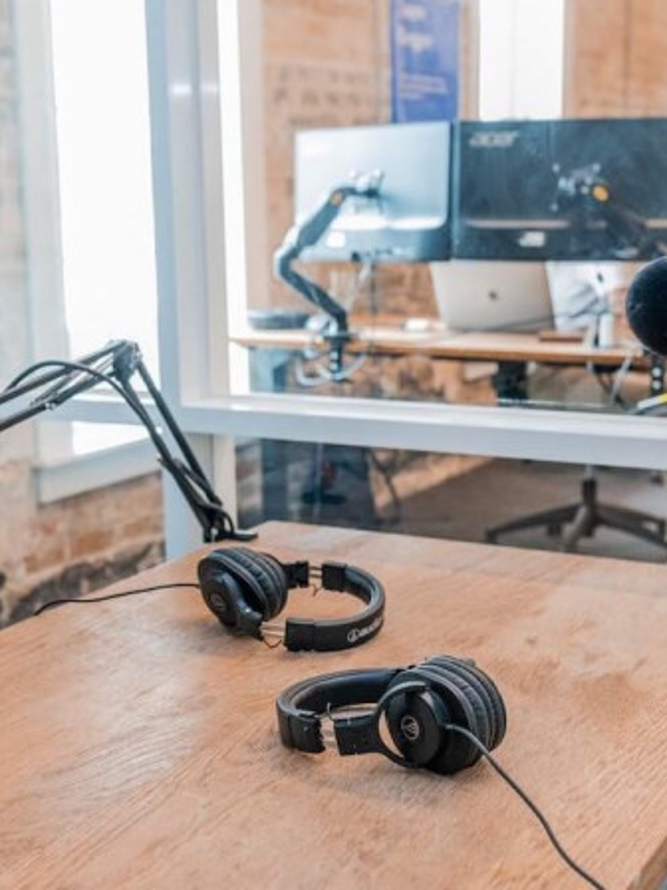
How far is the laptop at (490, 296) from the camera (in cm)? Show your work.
Opposite edges: (434, 296), (550, 296)
Physical size across the view: about 34.9 cm
Size in the image = 550 - 434 = 116 px
Focal length: about 1290 px
Distance from the camera = focal length * physical size / size in the image = 1290 * 34.9 / 116 = 388.1 cm
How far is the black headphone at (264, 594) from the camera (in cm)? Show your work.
Opposite edges: (198, 588), (384, 618)
Physical size across the view: about 20.8 cm
Size in the image = sqrt((384 - 198)^2 + (618 - 588)^2) = 188 px
Distance from the camera = focal length * physical size / size in the image = 1290 * 20.8 / 188 = 142.7 cm
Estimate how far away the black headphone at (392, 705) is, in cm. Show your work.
Opposite edges: (279, 741), (506, 707)
Physical size across the view: about 19.0 cm
Size in the image = sqrt((506 - 279)^2 + (741 - 707)^2) = 230 px
Distance from the camera = focal length * physical size / size in the image = 1290 * 19.0 / 230 = 106.6 cm
